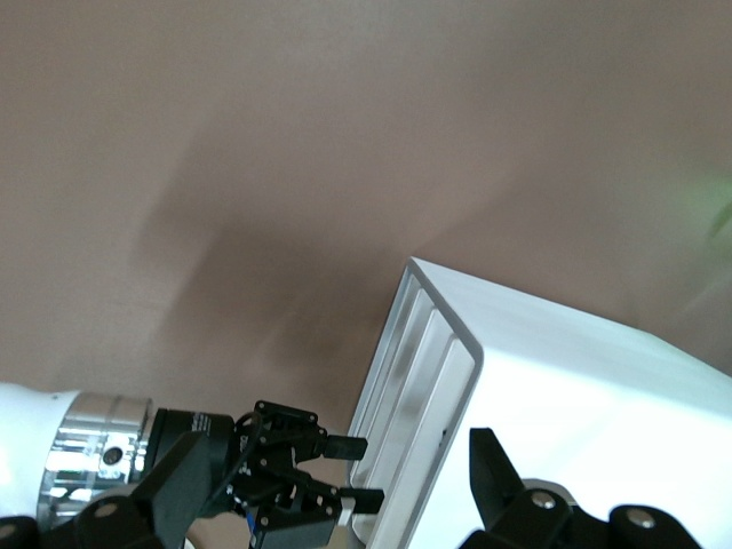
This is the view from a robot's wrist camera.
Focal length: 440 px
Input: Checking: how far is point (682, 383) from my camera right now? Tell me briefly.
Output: The camera is 370 millimeters from point (682, 383).
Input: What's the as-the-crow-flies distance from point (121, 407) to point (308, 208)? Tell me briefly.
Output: 290 millimeters
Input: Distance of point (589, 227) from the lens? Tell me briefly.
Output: Close to 551 millimeters.
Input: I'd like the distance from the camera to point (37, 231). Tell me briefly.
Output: That's 497 millimeters.
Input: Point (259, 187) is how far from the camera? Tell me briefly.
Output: Point (259, 187) sits about 504 millimeters away.
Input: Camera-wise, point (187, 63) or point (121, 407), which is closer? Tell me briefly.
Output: Should be point (121, 407).
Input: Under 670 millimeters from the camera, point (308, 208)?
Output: yes
